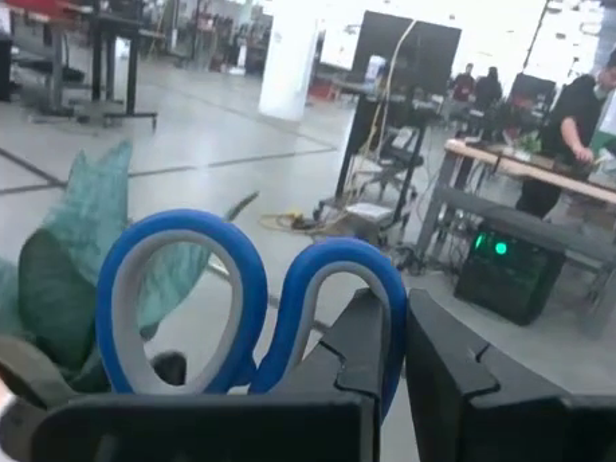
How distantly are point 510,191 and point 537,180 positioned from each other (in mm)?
212

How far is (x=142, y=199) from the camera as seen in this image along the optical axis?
10.405 ft

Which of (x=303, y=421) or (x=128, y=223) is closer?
(x=303, y=421)

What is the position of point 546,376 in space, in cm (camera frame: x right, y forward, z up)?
(119.7, 206.7, -73.0)

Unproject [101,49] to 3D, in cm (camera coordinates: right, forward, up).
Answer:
(-208.9, 461.0, 185.3)

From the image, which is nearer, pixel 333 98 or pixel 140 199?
pixel 140 199

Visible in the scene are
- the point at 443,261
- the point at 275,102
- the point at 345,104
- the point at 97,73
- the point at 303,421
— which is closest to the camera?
the point at 303,421

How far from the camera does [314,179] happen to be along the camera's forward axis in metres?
4.221

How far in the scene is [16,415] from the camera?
0.282 metres

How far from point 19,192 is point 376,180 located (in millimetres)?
2390

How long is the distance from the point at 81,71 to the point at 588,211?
5197mm

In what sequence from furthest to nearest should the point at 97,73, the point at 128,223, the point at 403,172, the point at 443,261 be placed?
the point at 97,73 > the point at 403,172 > the point at 443,261 > the point at 128,223

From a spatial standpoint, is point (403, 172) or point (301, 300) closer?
point (301, 300)

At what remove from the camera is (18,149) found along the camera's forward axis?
136.04 inches

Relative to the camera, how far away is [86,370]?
0.247 metres

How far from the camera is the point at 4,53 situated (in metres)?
4.339

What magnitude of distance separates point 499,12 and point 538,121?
156.0cm

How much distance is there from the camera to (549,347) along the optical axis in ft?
7.580

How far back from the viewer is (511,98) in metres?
3.036

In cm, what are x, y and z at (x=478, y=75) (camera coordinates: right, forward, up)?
(131.8, 324.1, 119.9)

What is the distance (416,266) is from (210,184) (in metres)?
1.789

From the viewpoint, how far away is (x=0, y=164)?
3.146m

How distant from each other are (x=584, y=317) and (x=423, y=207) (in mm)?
1364
